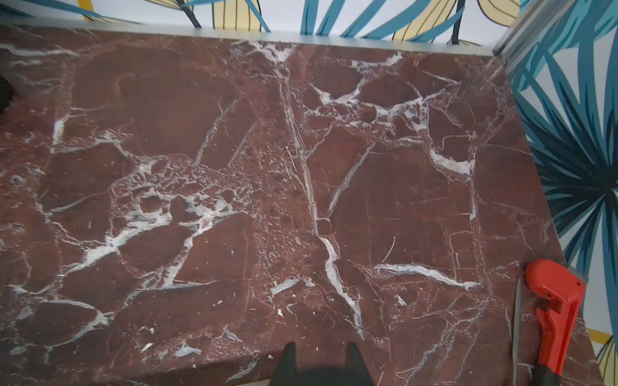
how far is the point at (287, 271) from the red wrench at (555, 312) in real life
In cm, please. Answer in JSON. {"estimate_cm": 30.2}
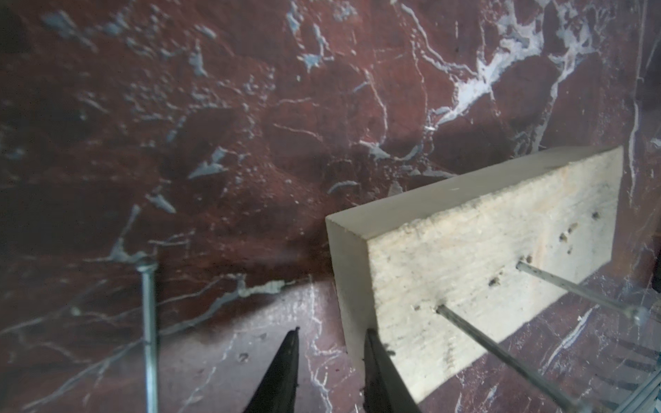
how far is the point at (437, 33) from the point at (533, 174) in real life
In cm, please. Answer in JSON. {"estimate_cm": 8.8}
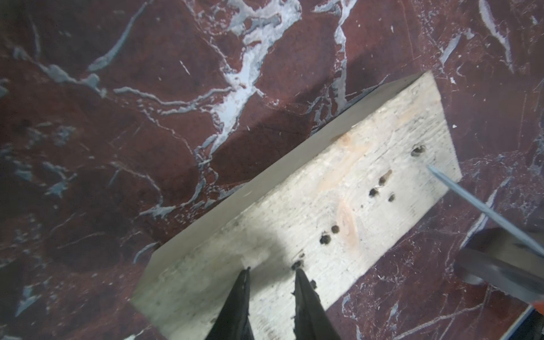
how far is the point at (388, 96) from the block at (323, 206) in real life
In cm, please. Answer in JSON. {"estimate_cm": 7.6}
